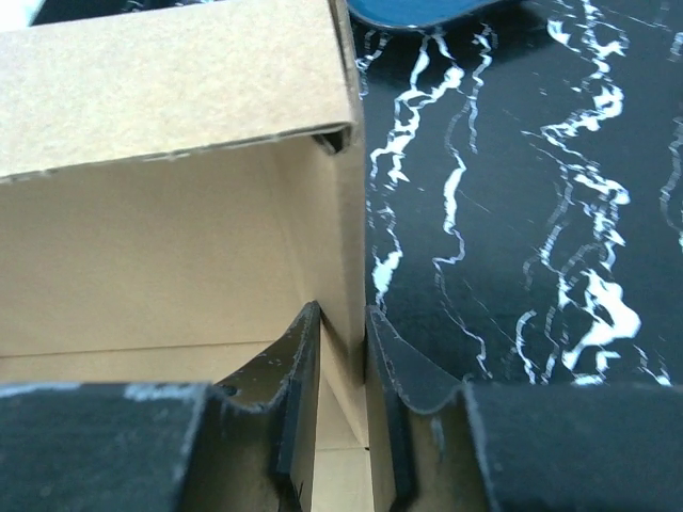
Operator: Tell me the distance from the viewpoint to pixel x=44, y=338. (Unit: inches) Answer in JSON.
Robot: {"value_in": 8.8}
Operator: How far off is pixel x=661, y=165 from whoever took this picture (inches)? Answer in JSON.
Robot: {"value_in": 10.1}
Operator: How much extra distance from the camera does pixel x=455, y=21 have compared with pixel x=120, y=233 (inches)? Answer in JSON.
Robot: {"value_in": 5.0}
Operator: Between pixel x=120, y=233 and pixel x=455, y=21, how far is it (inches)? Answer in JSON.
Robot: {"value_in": 10.6}
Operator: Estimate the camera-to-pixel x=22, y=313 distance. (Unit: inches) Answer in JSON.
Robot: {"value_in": 8.2}
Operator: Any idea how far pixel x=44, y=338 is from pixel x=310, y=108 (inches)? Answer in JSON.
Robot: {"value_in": 8.8}
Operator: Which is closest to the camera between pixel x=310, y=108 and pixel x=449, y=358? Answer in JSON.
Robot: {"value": "pixel x=310, y=108"}
